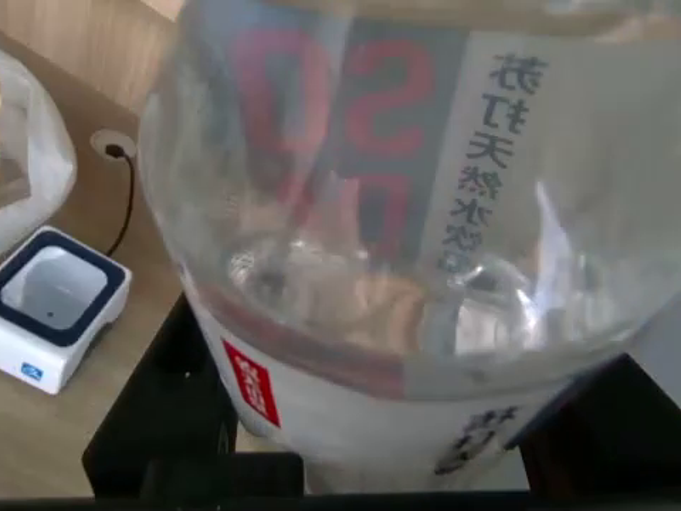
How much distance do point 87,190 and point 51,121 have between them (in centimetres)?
10.8

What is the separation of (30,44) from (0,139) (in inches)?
10.93

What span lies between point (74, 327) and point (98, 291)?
0.132 ft

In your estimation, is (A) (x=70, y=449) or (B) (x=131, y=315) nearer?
(A) (x=70, y=449)

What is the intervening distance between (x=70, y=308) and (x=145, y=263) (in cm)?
13.8

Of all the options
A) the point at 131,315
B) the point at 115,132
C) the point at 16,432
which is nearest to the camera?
the point at 16,432

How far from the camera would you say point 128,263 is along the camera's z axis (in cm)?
49.6

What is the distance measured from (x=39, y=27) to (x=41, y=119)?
262 millimetres

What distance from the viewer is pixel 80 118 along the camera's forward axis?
0.58m

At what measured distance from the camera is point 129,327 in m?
0.45

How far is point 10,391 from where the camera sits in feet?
1.21

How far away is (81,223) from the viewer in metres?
0.49

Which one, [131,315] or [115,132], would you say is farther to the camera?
[115,132]

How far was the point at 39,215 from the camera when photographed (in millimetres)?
399

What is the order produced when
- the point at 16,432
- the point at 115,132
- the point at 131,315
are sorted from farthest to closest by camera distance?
1. the point at 115,132
2. the point at 131,315
3. the point at 16,432

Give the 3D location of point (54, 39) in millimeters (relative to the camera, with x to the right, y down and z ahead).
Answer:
(-384, -290, 589)

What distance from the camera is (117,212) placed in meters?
0.53

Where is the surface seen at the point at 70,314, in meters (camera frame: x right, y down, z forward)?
(-0.228, 0.050, 0.373)

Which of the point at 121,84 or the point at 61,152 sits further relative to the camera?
the point at 121,84

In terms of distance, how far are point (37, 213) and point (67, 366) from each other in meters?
0.14

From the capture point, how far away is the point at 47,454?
0.35 meters

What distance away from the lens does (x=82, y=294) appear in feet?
1.28

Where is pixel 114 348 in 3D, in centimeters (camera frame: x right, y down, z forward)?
(-22.0, 9.0, 43.3)
